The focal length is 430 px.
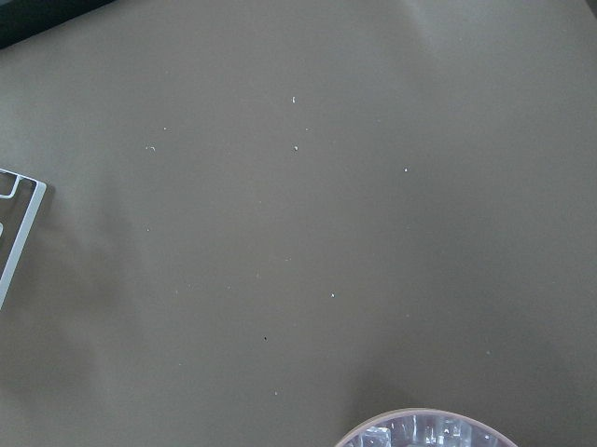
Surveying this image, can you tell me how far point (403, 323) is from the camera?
1.405 ft

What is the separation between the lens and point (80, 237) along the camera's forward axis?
471mm

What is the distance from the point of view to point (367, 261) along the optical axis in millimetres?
440

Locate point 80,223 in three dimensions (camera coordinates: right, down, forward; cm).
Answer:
(-23.8, -0.2, 47.3)

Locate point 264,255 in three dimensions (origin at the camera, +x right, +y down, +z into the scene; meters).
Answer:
(-0.036, 0.031, 0.450)

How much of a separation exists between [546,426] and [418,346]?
13.5cm

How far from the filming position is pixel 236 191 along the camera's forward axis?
46.3cm

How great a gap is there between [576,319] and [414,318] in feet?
0.503

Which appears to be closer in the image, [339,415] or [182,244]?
[339,415]

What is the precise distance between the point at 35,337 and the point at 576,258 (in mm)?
558

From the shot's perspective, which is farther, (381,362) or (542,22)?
(542,22)

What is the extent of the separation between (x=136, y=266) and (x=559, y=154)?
0.452 meters

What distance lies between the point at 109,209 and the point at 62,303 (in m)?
0.110

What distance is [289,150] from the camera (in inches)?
18.30

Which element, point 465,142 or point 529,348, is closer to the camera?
point 529,348

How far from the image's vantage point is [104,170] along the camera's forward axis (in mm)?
480

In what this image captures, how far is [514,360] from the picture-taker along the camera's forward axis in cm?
41.4

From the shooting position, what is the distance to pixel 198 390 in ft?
1.428

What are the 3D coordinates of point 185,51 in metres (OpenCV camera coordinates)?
(-0.129, -0.199, 0.493)

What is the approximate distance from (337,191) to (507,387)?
25.1 centimetres

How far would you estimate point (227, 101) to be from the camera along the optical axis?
1.573ft
